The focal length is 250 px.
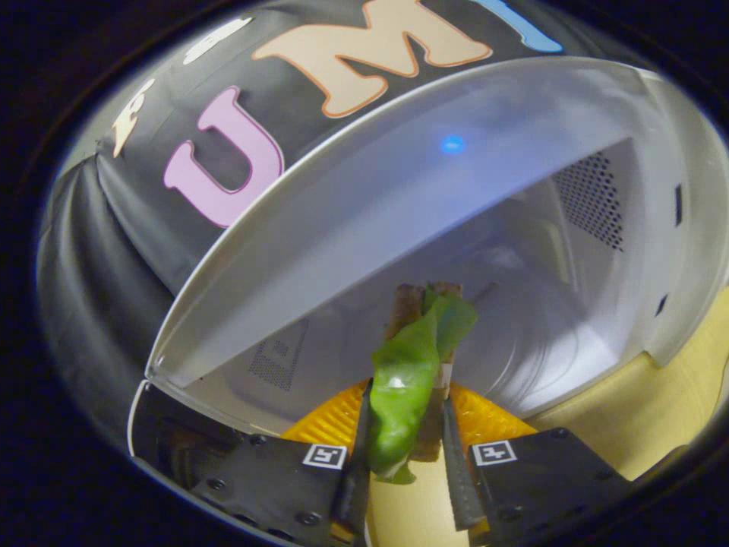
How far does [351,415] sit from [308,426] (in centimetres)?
2.2

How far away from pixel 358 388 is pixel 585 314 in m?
0.187

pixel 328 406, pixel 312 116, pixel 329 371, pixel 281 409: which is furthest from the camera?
pixel 312 116

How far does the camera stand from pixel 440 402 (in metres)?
0.104

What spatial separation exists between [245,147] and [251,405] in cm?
45.4

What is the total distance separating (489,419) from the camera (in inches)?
3.01

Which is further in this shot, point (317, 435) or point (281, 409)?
point (281, 409)

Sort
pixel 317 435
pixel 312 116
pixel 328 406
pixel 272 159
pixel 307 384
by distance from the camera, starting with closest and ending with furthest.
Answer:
pixel 317 435
pixel 328 406
pixel 307 384
pixel 312 116
pixel 272 159

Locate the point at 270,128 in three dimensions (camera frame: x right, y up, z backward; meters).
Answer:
(-0.181, 0.289, -0.336)

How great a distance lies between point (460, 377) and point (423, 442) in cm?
11.1

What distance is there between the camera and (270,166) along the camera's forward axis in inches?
15.07

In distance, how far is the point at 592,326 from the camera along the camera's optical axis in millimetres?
126

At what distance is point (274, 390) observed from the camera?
19.7cm

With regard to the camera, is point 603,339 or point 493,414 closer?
point 493,414

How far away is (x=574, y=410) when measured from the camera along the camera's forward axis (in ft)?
0.382

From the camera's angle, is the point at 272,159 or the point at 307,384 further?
the point at 272,159

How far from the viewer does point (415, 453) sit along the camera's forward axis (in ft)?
0.307

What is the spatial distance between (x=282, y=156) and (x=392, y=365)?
1.386ft

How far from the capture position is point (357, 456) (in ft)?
0.206

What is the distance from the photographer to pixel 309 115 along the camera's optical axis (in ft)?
1.064

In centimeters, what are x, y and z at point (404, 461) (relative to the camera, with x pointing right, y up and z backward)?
(1.4, -10.0, -8.0)

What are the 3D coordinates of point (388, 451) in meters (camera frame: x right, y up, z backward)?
(0.006, -0.088, -0.079)

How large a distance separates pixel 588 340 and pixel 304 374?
0.929 feet
